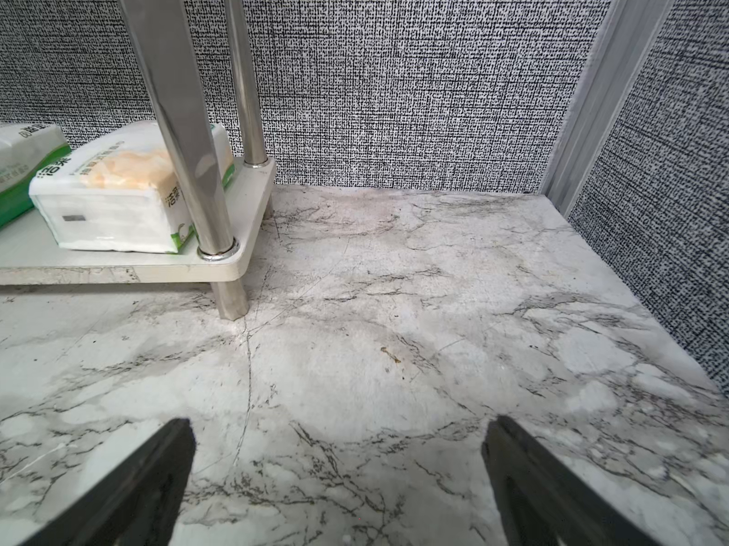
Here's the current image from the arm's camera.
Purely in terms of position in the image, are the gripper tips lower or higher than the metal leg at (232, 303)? The gripper tips are lower in the image.
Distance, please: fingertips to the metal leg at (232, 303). It measures 18.7 cm.
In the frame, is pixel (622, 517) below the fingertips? Yes.
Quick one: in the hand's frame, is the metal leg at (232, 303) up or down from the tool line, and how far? It's 5.6 cm down in the gripper's frame.
